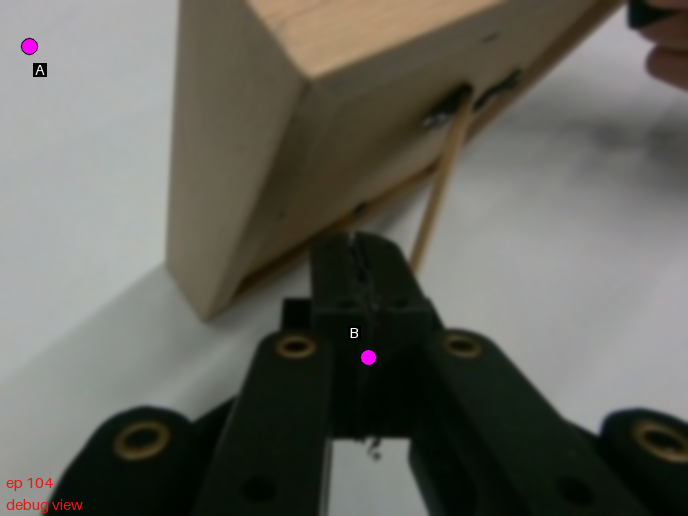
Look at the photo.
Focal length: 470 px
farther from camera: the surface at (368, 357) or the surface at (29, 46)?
The surface at (29, 46)
